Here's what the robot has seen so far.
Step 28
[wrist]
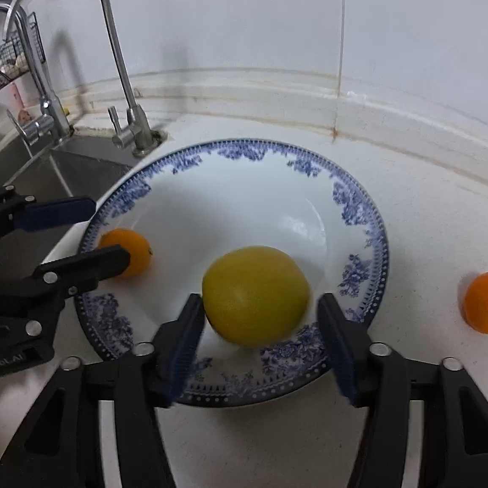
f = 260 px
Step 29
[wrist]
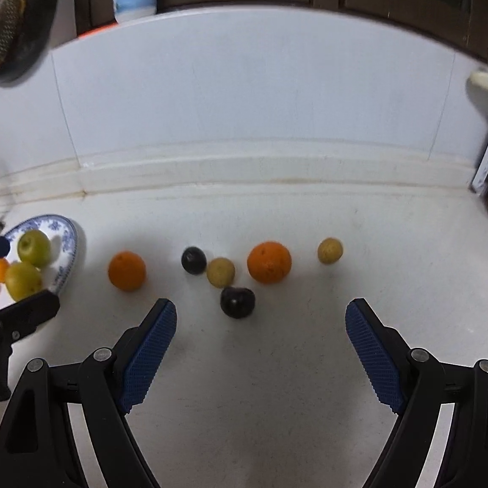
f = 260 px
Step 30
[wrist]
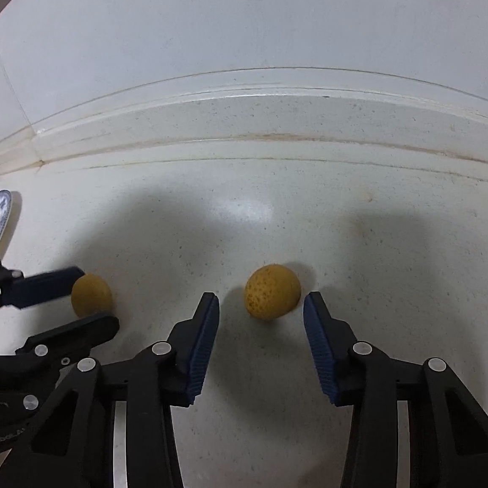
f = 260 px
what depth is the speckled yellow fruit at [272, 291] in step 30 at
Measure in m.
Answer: Close to 0.114 m.
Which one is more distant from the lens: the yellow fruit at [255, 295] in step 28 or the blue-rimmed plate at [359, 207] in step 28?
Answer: The blue-rimmed plate, I'd say.
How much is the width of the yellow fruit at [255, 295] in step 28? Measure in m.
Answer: About 0.042 m across.
